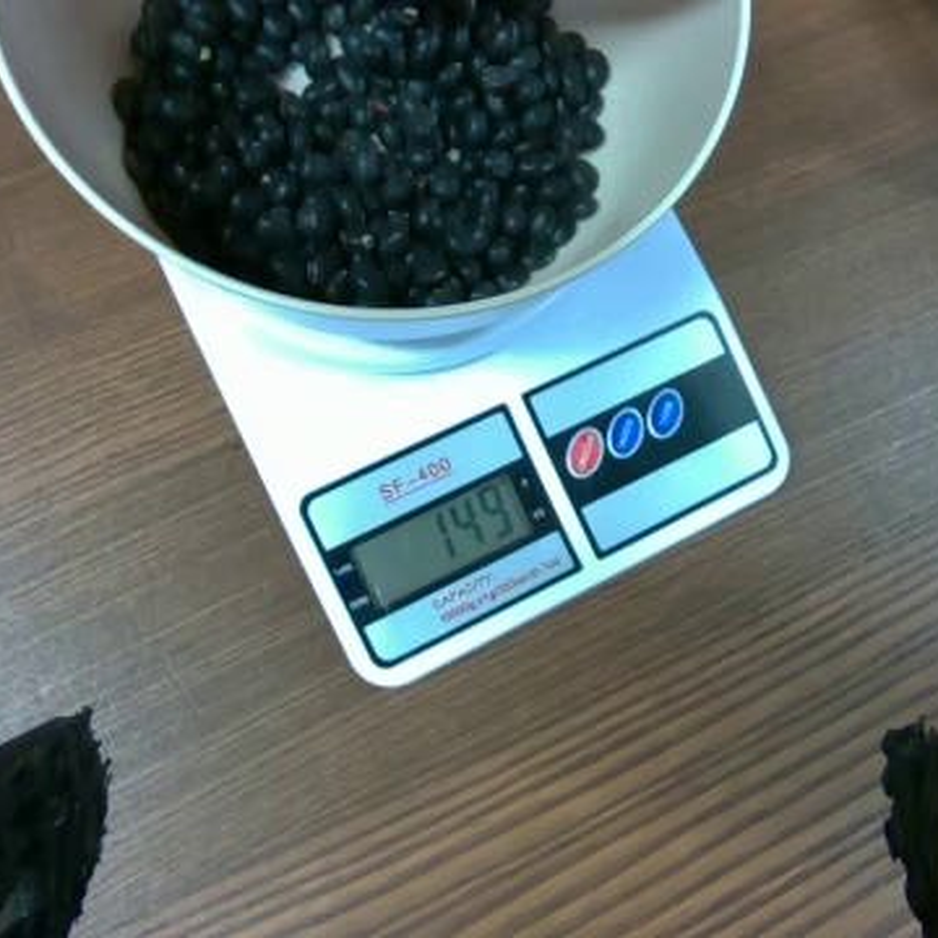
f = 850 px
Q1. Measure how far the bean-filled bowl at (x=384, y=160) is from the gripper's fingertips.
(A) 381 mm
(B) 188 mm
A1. (B) 188 mm

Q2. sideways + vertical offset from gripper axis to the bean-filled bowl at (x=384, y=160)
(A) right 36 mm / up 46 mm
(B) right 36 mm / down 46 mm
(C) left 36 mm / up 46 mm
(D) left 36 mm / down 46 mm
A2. (C) left 36 mm / up 46 mm

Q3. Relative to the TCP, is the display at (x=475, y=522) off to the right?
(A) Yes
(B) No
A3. (B) No

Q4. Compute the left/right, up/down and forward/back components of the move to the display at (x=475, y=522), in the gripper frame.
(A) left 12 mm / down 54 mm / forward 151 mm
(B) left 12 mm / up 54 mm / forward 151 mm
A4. (A) left 12 mm / down 54 mm / forward 151 mm

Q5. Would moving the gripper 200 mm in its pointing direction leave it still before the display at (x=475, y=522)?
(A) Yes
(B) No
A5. (B) No

